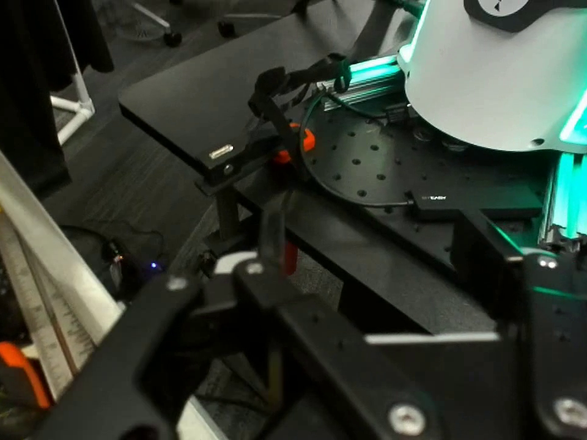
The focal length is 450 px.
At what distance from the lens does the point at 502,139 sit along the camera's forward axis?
1.253 ft

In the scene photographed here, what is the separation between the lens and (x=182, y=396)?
10.8 centimetres

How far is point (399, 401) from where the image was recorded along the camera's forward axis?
2.68 inches

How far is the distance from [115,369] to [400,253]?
0.297 meters

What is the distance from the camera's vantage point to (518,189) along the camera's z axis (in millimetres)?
376

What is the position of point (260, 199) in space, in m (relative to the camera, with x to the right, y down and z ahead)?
(-0.029, -0.018, 0.392)

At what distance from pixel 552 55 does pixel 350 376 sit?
0.351 metres

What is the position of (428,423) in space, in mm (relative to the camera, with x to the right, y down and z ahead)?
(21, 32, 70)

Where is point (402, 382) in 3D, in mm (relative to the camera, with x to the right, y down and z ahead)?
(17, 26, 72)

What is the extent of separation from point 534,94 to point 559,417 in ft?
1.147

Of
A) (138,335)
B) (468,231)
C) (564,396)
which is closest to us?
(564,396)

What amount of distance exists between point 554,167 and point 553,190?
0.032 metres

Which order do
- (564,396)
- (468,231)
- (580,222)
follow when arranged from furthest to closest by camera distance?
(580,222) → (468,231) → (564,396)

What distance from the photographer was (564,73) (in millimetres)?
336

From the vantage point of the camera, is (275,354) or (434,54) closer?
(275,354)

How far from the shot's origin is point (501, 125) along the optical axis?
1.236 ft

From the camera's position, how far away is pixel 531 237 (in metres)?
0.350

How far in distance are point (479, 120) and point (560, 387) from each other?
0.356 m

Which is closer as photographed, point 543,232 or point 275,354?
point 275,354

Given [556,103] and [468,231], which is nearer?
[468,231]

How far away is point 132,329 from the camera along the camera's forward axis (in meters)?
0.096

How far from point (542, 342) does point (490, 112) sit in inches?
13.36

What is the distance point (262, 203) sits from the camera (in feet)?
1.280
